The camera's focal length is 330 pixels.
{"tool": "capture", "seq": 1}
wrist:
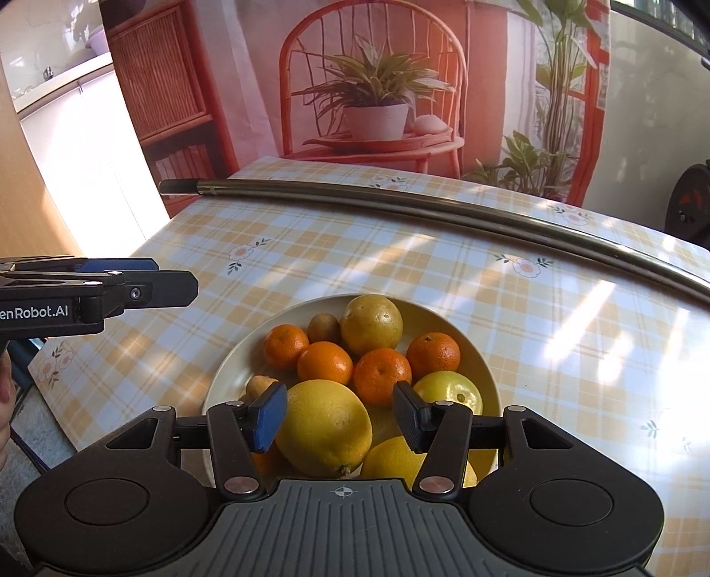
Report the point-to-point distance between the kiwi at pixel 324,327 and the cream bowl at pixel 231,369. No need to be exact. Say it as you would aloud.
eight centimetres
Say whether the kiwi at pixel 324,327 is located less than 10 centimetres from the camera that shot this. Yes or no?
no
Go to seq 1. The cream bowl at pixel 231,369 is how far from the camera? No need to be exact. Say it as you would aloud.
twenty-four centimetres
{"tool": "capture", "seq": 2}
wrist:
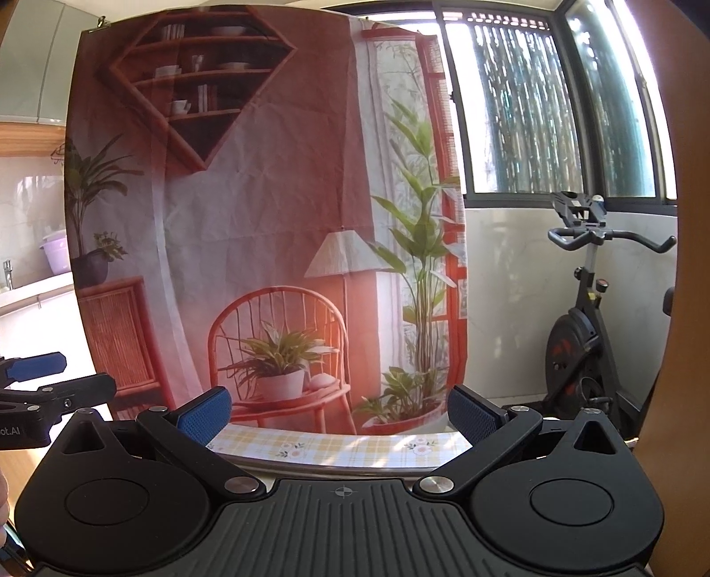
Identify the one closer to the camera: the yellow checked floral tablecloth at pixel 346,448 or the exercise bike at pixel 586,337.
the yellow checked floral tablecloth
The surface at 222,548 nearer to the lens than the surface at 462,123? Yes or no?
yes
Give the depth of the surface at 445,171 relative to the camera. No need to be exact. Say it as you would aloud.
one hundred two centimetres
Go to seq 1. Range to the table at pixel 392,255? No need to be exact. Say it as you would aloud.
thirty-four centimetres
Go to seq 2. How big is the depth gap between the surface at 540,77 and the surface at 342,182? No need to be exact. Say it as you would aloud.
thirty-five centimetres
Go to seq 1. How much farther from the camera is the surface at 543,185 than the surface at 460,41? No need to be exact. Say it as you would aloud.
twenty-eight centimetres
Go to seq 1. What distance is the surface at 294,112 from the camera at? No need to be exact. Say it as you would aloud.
sixty centimetres
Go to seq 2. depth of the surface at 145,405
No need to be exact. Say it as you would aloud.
seventy-eight centimetres
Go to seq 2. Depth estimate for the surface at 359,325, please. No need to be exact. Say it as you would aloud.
one hundred centimetres
